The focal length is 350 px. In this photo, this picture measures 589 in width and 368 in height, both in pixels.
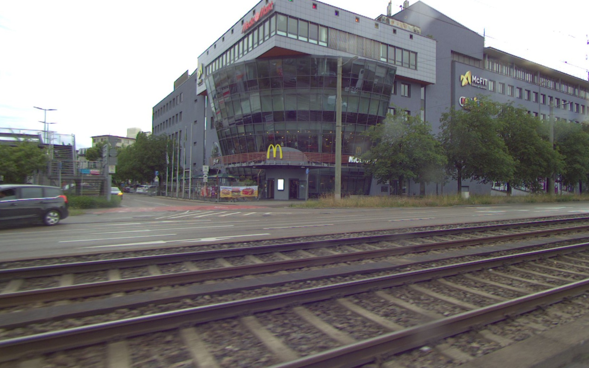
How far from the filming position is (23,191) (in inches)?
527

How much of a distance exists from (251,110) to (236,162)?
6.50 metres

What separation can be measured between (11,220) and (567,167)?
50.0 metres

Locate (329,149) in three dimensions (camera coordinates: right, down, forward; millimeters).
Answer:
(4034, -3823, 40480)

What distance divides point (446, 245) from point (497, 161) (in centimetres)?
2903

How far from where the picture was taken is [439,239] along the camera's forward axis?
368 inches

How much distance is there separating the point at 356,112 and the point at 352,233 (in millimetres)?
32838

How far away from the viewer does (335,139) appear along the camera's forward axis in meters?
27.6

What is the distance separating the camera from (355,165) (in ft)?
128

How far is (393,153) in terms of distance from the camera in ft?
96.7

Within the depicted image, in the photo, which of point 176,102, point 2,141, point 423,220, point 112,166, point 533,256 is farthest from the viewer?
point 176,102

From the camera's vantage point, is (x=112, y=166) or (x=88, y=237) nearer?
(x=88, y=237)

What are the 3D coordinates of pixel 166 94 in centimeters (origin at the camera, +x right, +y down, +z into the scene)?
(-2751, -1851, 7445)

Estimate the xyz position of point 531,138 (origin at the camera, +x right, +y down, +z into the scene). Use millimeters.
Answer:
(24920, -4606, 36605)

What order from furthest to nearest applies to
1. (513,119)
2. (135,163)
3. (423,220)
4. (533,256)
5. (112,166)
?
(135,163), (513,119), (112,166), (423,220), (533,256)

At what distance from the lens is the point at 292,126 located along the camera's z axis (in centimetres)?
4042

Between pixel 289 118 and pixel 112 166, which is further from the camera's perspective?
pixel 289 118

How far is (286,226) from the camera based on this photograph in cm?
1197

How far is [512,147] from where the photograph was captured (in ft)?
124

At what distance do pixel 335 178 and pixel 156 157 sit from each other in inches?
1388

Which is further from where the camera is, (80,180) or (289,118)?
(289,118)

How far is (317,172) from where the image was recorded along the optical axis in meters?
41.1

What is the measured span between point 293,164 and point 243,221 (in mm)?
25433
